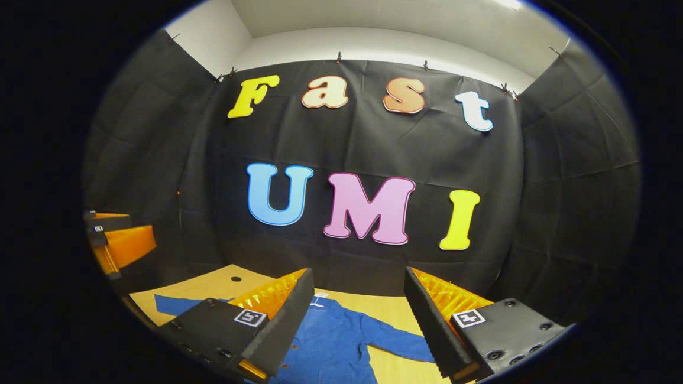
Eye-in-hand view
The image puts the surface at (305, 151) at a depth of 81.5 cm.
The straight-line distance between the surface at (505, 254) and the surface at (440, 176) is 61.5 cm.
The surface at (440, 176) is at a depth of 69.9 cm.
